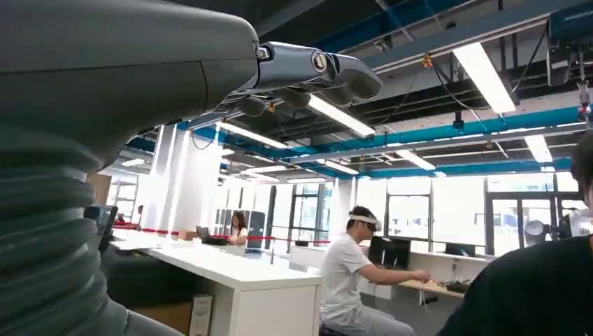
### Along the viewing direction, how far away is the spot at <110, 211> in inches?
42.5 in

